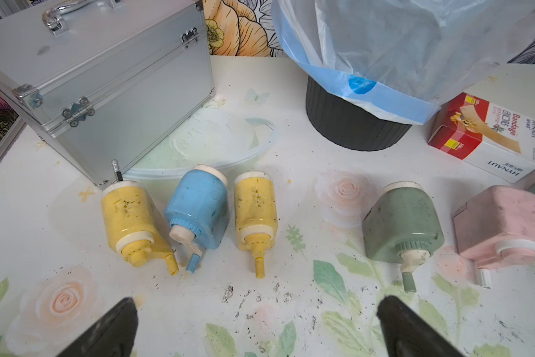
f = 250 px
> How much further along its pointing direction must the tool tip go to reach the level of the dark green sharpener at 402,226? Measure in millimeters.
around 147 mm
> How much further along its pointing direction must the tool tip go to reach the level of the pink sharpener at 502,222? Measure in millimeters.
around 155 mm
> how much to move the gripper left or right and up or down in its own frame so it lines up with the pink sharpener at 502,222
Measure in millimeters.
right 261 mm, down 80 mm
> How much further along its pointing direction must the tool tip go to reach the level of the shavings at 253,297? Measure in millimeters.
around 137 mm
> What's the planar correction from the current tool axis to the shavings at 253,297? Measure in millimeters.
left 10 mm, down 168 mm
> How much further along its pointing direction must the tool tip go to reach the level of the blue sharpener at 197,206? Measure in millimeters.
around 157 mm
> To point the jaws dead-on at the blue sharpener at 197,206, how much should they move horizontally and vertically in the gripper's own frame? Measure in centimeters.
left 6.8 cm, down 6.2 cm
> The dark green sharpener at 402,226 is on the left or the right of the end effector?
right
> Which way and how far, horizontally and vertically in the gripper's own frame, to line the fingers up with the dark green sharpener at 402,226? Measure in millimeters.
right 147 mm, down 77 mm
